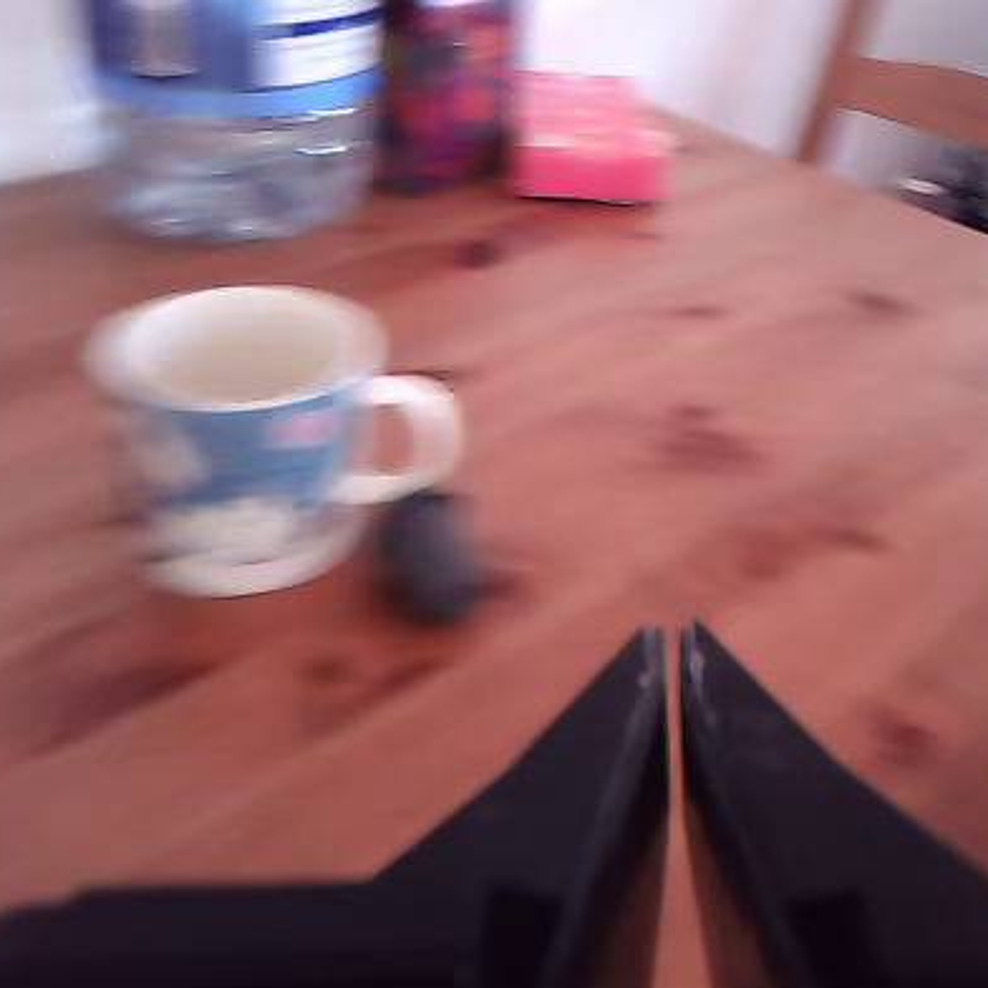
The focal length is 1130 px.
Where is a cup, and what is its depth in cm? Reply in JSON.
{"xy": [243, 414], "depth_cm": 35.3}
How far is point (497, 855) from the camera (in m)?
0.080
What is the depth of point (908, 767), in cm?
35.4
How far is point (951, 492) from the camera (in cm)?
48.3
